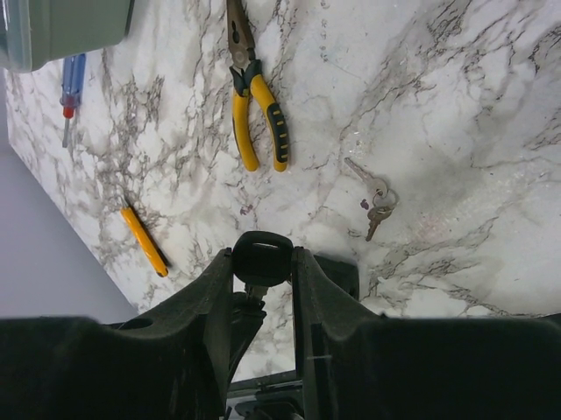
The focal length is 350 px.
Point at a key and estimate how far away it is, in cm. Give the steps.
Location: (377, 187)
Edge pixels: (346, 158), (385, 196)
Size in the image = sqrt((385 - 346)^2 + (196 - 158)^2) = 54 px
Real size: about 4.4 cm
Depth = focal length * real size / size in the image = 350 * 4.4 / 54 = 28.5 cm
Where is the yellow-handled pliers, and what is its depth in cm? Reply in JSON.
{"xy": [246, 69], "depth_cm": 28.7}
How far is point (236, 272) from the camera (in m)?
0.123
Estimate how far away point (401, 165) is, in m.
0.260
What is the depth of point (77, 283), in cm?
77.0
